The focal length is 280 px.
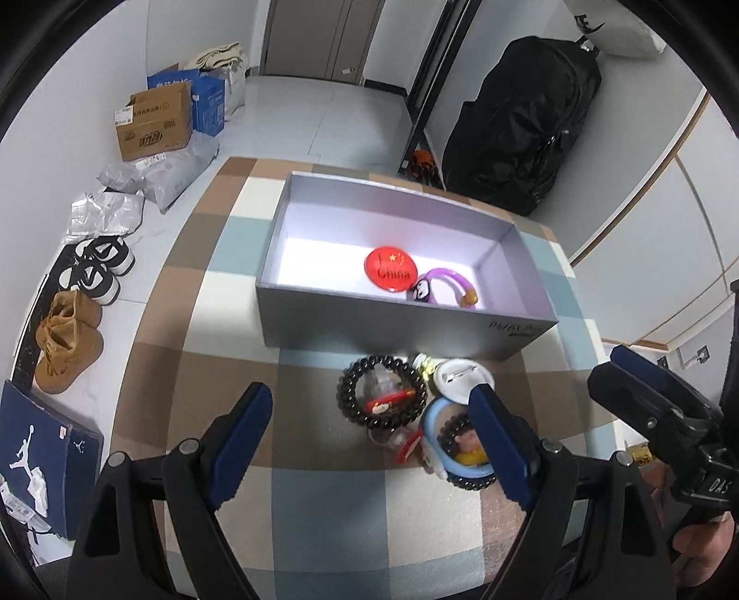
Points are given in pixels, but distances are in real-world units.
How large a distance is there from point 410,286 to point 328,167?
17.4 cm

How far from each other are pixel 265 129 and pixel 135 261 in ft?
2.895

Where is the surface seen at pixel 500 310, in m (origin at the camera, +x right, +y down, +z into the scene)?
(0.108, -0.003, 0.216)

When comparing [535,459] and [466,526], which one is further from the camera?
[466,526]

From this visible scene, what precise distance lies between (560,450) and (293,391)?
0.137 m

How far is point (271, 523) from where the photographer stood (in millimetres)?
114

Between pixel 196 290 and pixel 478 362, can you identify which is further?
pixel 478 362

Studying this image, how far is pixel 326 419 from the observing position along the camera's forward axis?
0.153 metres

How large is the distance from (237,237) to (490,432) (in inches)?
8.34

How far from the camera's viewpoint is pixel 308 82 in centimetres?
158.7

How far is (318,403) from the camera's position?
0.157m

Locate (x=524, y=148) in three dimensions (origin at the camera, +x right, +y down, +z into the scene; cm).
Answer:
(26.9, -28.6, 37.4)

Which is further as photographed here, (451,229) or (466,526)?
(451,229)

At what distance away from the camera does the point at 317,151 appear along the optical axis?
1.041 m

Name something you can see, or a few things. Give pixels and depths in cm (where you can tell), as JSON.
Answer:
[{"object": "checked cloth", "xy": [324, 499], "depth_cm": 12.9}, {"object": "grey box", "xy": [397, 319], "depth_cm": 14.2}, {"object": "black bead bracelet", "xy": [381, 393]}]

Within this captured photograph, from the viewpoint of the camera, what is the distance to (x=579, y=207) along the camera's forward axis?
379 millimetres

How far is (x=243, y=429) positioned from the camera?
0.079 m

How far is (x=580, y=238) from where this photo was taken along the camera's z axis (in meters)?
0.383
